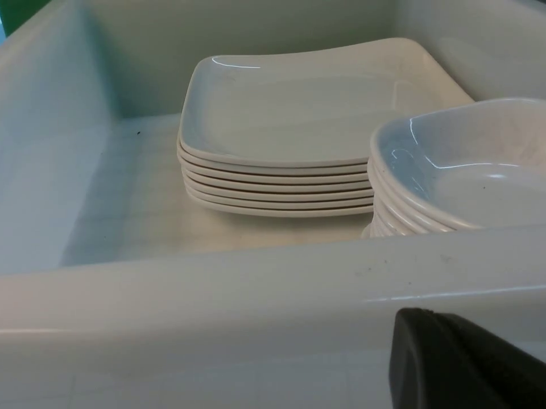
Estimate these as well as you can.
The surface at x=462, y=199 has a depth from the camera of 0.264 m.
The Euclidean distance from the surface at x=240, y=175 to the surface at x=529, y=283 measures 0.246 m.
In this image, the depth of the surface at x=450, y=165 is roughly 0.287 m.
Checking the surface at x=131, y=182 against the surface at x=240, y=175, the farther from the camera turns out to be the surface at x=131, y=182.
